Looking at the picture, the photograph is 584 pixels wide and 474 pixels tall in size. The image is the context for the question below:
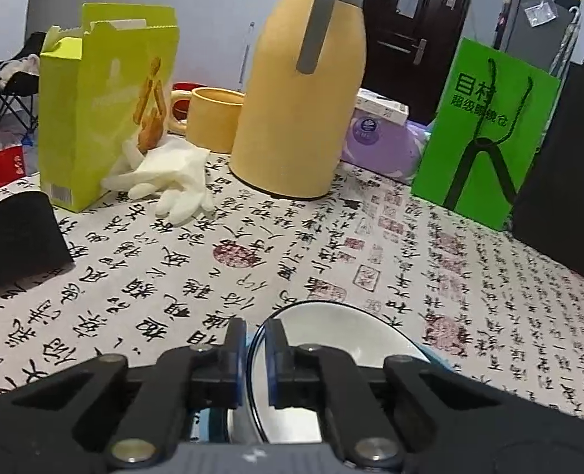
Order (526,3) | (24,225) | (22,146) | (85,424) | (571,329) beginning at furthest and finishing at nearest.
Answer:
(526,3)
(22,146)
(571,329)
(24,225)
(85,424)

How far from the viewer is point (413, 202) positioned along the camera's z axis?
2.122 feet

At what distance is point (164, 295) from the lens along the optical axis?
0.33m

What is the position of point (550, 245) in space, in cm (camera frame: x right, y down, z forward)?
(45.8, 1.7, 63.1)

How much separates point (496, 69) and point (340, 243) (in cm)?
39.6

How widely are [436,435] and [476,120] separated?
651mm

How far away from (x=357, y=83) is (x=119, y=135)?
0.989 feet

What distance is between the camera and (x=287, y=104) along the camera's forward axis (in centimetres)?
48.3

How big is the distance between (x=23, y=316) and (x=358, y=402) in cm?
27.2

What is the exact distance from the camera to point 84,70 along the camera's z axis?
1.031 feet

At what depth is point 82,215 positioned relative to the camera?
377 mm

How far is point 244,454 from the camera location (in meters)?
0.06

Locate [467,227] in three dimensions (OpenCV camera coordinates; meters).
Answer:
(0.286, -0.014, 0.634)

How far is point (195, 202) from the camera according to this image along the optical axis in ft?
1.44

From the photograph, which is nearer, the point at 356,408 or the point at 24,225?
the point at 356,408

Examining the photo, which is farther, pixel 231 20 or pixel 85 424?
pixel 231 20

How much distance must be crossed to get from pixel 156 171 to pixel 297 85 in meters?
0.19

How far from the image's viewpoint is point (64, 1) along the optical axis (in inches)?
117.48

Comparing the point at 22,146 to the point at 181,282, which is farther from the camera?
the point at 22,146

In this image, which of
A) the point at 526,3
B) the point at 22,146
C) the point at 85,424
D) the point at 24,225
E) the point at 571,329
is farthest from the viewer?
the point at 526,3

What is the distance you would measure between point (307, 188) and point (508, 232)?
39.5 cm

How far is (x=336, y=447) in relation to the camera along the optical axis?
6.7cm

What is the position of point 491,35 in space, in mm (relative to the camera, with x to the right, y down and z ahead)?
(2425, -2352, 4112)
